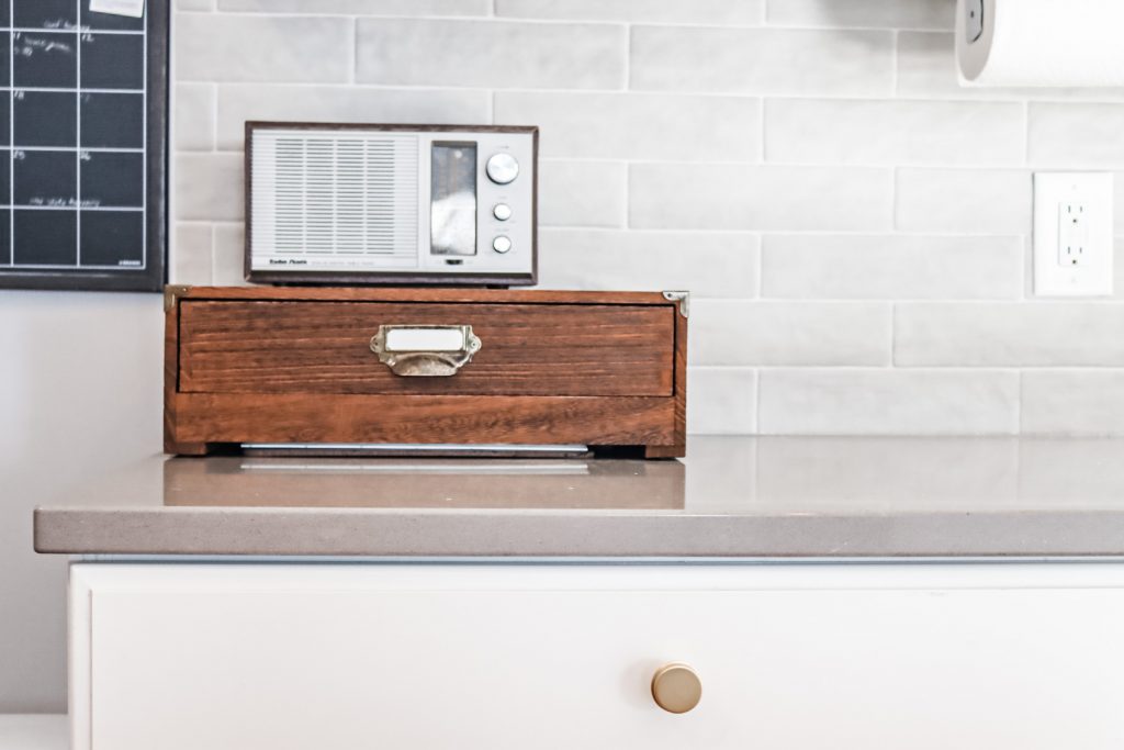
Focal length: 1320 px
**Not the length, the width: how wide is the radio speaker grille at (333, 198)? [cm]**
13.6 cm

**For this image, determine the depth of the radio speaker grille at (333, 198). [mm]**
1086 mm

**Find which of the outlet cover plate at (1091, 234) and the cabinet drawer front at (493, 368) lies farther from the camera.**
the outlet cover plate

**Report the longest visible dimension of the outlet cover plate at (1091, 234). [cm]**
11.8 cm

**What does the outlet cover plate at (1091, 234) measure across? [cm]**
7.4 cm

